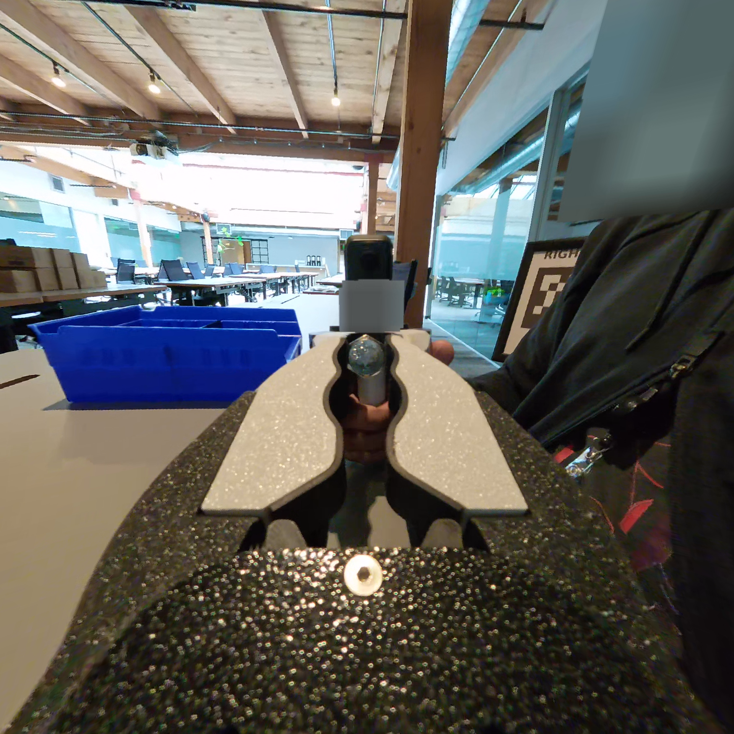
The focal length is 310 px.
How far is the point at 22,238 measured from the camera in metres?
4.952

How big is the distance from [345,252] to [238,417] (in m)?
0.227

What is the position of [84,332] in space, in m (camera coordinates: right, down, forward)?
(-0.334, -0.041, 0.364)

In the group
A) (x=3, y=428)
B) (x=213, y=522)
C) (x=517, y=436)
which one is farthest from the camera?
(x=3, y=428)

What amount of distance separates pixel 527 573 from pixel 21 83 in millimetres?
6785

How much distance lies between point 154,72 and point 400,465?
5.951 metres

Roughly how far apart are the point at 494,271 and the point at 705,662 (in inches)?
180.26

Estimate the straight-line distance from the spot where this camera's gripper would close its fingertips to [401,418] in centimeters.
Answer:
6.4

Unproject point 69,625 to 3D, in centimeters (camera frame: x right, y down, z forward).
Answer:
(-15.1, 13.1, 15.6)

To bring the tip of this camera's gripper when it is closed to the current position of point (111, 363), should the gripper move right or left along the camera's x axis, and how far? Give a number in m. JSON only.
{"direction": "left", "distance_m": 0.318}

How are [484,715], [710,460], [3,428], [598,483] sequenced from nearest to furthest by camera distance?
1. [484,715]
2. [710,460]
3. [598,483]
4. [3,428]

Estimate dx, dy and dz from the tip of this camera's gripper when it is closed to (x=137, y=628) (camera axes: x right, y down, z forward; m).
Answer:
(-0.033, 0.047, -0.100)

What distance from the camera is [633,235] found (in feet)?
0.998

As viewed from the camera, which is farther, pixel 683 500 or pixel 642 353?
pixel 642 353

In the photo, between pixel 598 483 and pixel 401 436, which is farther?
pixel 598 483

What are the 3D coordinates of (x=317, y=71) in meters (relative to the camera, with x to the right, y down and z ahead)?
(-0.622, -3.717, 3.871)

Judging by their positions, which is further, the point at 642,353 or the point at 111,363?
the point at 111,363

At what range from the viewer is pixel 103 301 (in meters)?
2.541

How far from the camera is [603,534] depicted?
0.198 feet

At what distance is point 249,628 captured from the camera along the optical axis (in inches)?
1.73

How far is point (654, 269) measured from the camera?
0.250m

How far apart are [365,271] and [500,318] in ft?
15.807

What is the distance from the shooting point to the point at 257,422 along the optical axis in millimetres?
84

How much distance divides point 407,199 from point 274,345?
1.498 metres

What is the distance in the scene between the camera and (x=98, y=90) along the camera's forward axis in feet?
13.473

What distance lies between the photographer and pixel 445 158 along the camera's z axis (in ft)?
16.262

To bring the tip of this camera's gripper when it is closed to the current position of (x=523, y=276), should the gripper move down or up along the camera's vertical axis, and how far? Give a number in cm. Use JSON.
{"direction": "up", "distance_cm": 21.8}
